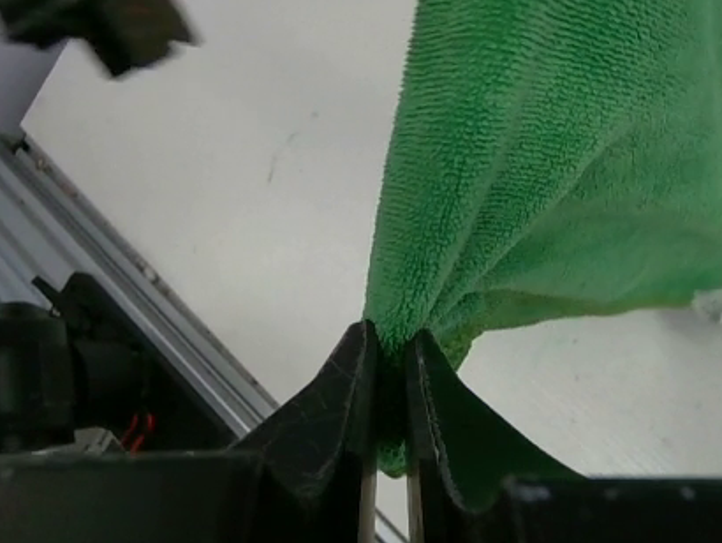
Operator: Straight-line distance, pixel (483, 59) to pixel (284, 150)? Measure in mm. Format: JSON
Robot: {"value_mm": 390}
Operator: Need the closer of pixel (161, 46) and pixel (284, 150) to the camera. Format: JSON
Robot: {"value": "pixel (161, 46)"}
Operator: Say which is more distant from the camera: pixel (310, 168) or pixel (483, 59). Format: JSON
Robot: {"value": "pixel (310, 168)"}
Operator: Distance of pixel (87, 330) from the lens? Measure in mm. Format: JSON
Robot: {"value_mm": 549}
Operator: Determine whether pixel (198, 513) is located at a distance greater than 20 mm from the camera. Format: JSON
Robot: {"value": true}
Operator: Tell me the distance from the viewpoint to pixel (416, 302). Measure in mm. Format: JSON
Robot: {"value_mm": 132}
